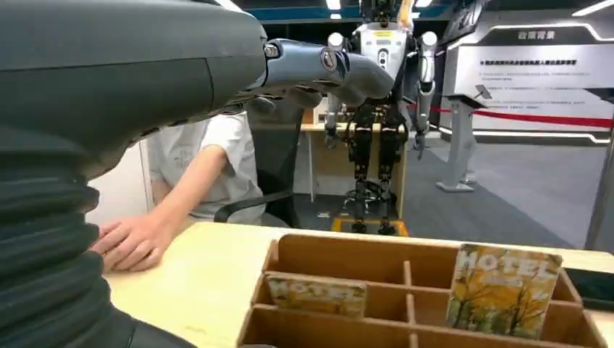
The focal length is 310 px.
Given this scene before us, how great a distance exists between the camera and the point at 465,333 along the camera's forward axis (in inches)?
6.64

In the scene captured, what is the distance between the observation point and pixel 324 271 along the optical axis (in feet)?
0.760

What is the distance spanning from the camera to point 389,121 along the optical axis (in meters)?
2.046
